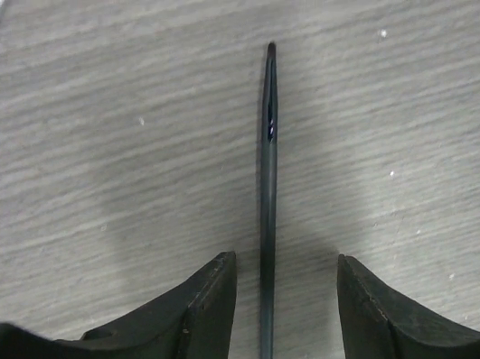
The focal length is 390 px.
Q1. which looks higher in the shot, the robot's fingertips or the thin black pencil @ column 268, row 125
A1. The thin black pencil @ column 268, row 125.

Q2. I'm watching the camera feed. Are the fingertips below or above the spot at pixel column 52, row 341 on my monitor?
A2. Above.

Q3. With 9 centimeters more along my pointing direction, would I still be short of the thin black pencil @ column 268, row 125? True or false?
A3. False.

